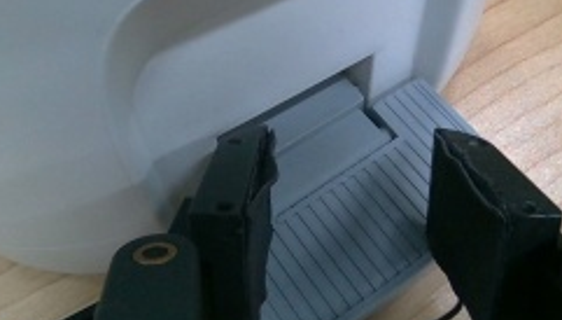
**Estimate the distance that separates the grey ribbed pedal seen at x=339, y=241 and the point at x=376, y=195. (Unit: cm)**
Just about 1.3 centimeters.

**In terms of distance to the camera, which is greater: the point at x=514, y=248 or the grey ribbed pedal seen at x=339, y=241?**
I think the grey ribbed pedal seen at x=339, y=241.

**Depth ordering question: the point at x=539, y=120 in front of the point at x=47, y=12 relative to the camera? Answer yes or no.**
No.

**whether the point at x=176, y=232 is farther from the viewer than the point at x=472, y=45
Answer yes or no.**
No.

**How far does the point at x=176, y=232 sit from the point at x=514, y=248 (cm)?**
Estimated: 5.1 centimeters.

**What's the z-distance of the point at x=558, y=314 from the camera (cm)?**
6.8 centimeters, roughly.

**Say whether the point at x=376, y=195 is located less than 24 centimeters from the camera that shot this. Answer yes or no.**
Yes.

